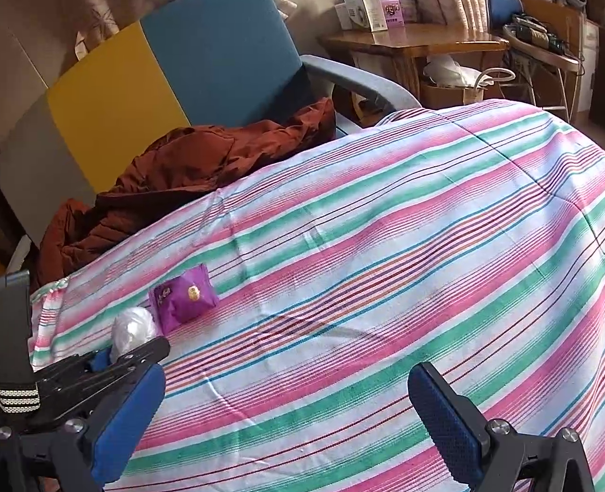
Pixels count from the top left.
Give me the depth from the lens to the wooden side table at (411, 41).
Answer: The wooden side table at (411, 41) sits 628 mm from the camera.
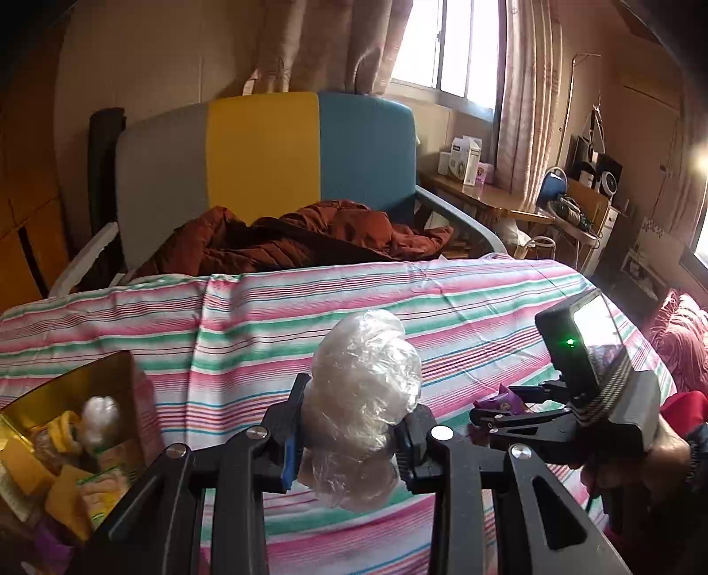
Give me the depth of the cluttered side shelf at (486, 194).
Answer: The cluttered side shelf at (486, 194) sits 998 mm from the camera.
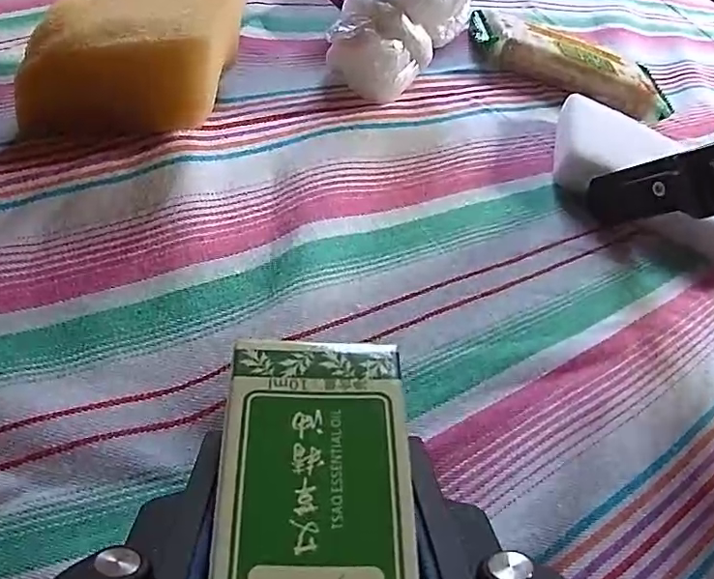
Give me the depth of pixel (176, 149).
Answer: Pixel (176, 149) sits 176 mm from the camera.
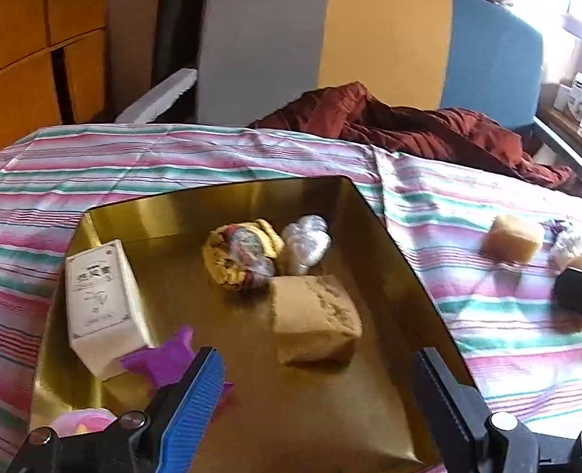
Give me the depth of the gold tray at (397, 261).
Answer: The gold tray at (397, 261) sits 261 mm from the camera.
